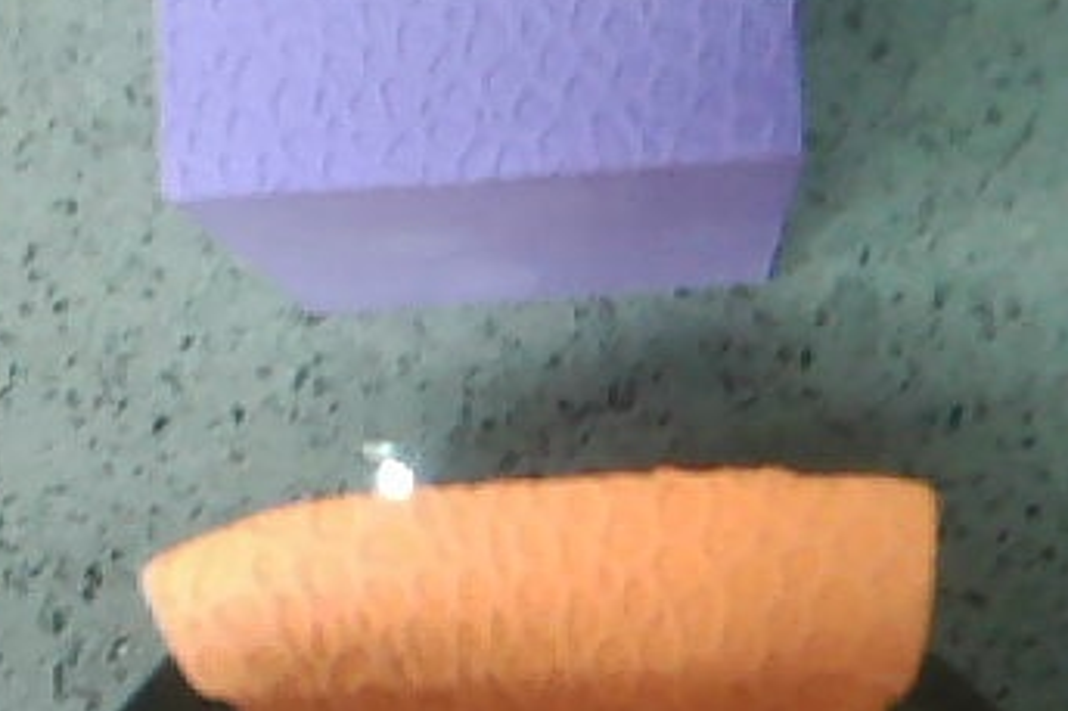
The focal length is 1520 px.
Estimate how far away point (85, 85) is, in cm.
20.8
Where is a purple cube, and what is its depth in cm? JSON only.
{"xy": [476, 32], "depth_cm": 14.2}
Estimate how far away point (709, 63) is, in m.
0.140
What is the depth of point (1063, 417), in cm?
19.0
